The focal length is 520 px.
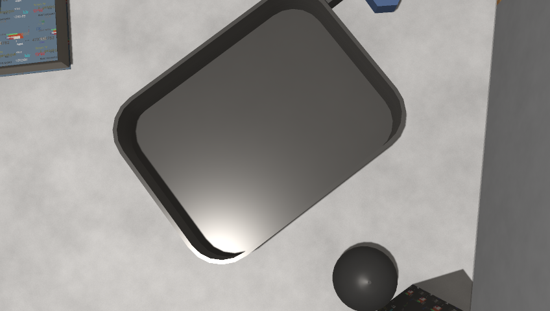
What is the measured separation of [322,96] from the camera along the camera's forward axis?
1.950 feet

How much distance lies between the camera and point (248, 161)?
588 millimetres

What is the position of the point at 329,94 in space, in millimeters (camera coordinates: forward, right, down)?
(595, 63, -70)

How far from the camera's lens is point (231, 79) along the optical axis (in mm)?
601

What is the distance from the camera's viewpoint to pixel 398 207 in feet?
1.899

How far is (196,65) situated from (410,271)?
0.330 m

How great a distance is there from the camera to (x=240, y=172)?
23.10 inches

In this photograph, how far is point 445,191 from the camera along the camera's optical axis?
1.901 ft

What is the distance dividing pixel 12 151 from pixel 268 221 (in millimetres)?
308

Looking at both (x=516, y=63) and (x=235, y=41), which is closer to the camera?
(x=235, y=41)

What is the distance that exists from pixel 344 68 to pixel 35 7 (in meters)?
0.357

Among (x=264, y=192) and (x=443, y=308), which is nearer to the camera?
(x=443, y=308)

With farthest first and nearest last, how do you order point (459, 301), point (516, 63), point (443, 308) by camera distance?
point (516, 63), point (459, 301), point (443, 308)

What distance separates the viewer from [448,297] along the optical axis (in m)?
0.565

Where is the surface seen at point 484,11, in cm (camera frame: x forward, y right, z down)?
(60.4, 24.4, -16.7)

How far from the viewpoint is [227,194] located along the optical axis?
584 mm

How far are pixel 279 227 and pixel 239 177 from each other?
88mm
